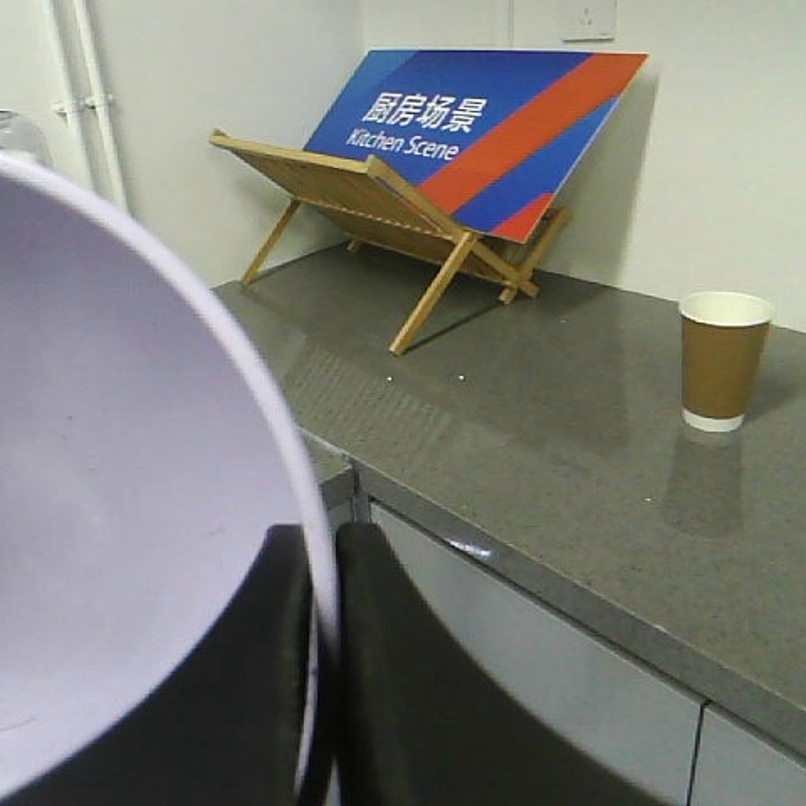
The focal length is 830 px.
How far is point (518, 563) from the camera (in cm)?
75.3
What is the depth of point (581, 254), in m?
1.311
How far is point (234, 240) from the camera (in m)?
1.482
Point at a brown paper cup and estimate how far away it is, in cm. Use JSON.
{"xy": [724, 323], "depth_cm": 81.9}
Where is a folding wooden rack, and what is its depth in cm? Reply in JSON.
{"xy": [378, 209], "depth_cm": 117.8}
